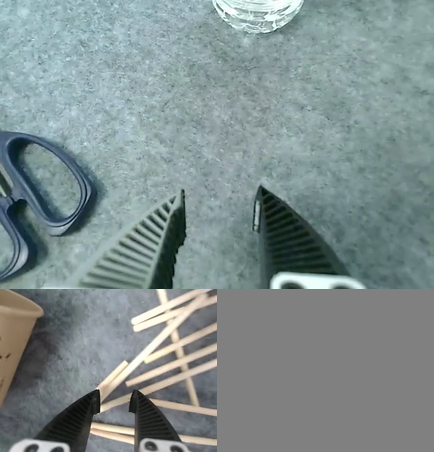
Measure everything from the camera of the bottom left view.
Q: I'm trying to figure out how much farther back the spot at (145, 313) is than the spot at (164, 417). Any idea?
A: Something like 1.0 inches.
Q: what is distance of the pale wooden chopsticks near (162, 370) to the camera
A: Roughly 5.1 inches.
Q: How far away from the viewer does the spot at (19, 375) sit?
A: The camera is 5.4 inches from the spot at (19, 375).
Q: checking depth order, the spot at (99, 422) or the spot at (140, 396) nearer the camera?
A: The spot at (140, 396) is nearer the lens.
